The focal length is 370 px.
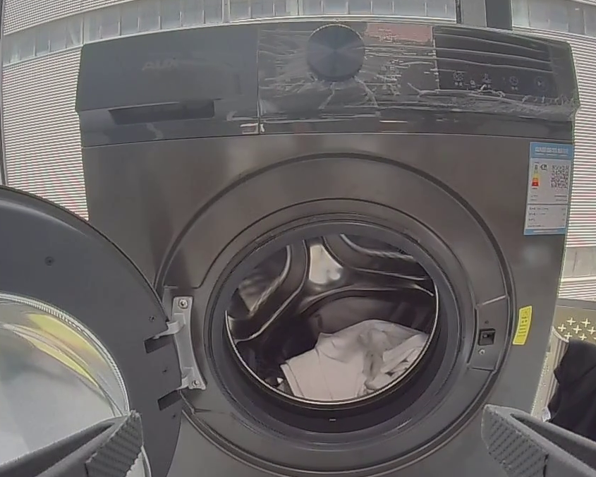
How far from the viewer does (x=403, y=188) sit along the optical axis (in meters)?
0.395

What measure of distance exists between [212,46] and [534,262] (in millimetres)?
455

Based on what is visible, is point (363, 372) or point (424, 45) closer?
point (424, 45)

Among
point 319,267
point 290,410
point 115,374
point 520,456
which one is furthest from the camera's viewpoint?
point 319,267

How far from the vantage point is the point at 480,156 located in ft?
1.240

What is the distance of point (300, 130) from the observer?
0.376 meters

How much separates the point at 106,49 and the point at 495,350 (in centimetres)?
61.0

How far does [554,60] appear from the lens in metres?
0.351

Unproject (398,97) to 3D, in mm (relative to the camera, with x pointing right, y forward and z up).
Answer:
(103, 357, 145)

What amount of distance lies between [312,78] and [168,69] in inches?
6.16

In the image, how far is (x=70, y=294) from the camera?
0.993 ft

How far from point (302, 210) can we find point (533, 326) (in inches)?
13.43

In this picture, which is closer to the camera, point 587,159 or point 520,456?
point 520,456

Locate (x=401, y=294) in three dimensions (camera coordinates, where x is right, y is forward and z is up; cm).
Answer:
(21.6, 74.5, -11.8)

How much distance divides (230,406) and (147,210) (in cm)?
28.0

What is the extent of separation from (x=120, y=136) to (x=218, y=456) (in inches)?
17.69

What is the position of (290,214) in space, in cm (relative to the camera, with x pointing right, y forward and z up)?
(-0.8, 40.9, 2.6)

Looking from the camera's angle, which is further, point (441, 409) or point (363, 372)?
point (363, 372)

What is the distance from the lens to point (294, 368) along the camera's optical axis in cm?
65.3

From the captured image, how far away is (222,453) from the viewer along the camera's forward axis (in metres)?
0.479

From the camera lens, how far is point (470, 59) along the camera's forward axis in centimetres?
35.4

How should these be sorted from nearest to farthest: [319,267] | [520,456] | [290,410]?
[520,456], [290,410], [319,267]

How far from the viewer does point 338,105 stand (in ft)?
1.191
